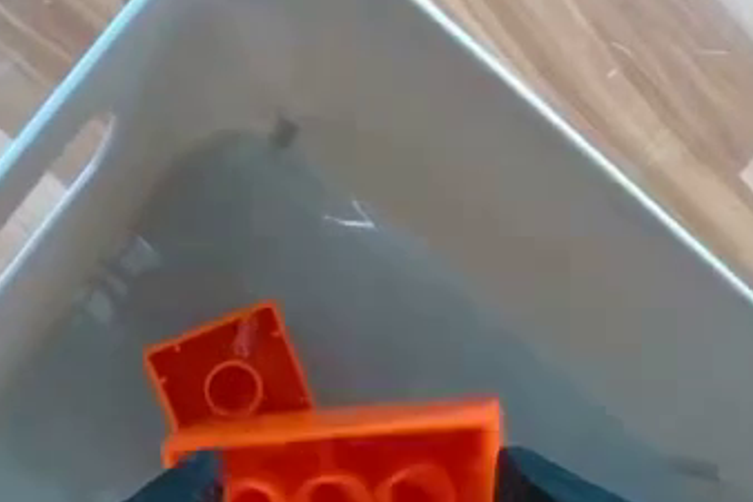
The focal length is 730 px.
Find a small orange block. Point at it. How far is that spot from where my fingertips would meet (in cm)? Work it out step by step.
Where the fingertips would meet: pixel (369, 479), depth ≈ 10.9 cm
Small orange block: pixel (223, 373), depth ≈ 16.2 cm
Forward = object depth − fingertip depth = 16.2 − 10.9 = 5.3 cm
Right of the fingertips ≈ -2.7 cm
Down from the fingertips ≈ -1.5 cm
Distance = √(forward² + right² + down²) = √(5.3² + (-2.7)² + (-1.5)²) = 6.1 cm
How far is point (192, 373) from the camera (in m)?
0.163
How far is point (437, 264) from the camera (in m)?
0.194
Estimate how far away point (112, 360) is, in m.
0.186
